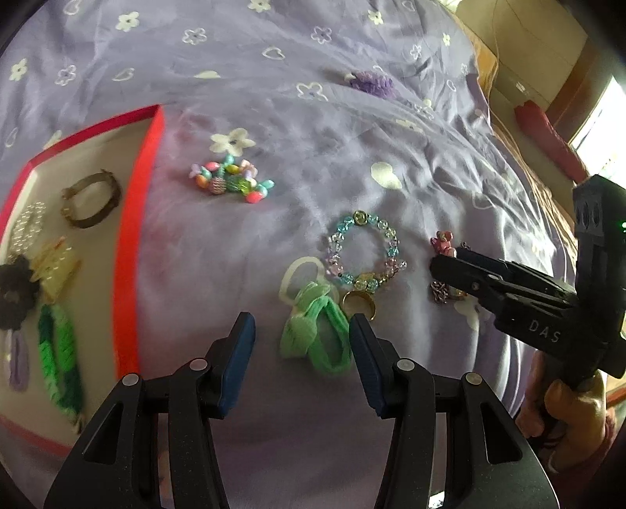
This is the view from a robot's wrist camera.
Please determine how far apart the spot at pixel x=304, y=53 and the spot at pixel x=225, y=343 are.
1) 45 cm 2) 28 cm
1)
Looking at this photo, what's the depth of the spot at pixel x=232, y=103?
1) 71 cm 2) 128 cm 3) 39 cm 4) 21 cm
4)
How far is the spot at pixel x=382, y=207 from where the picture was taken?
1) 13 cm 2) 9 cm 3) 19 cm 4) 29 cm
3)
